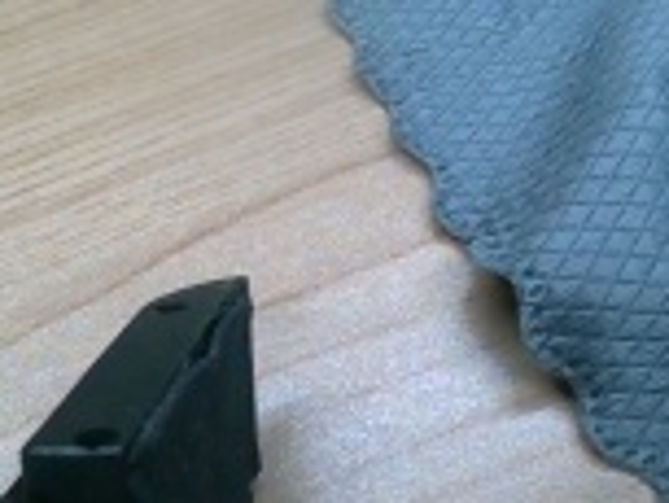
Point (54, 229) is at a depth of 13 centimeters.
Relative to the camera, point (28, 225) sits at a depth of 13 centimeters.
The depth of point (89, 142) is 13 centimeters.
From the lens, point (658, 194) is about 10 centimeters away.
